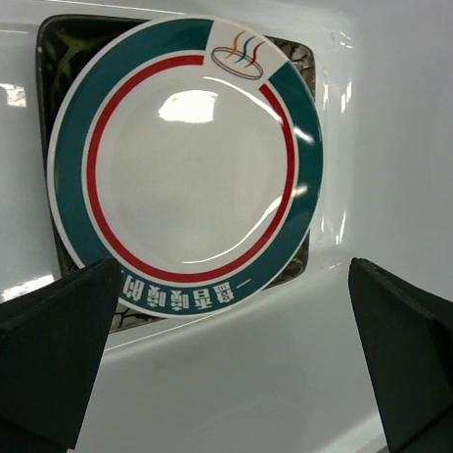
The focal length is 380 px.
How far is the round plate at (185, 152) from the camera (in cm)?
24.2
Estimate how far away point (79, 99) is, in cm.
20.0
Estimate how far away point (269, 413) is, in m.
0.252
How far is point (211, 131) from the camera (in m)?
0.253
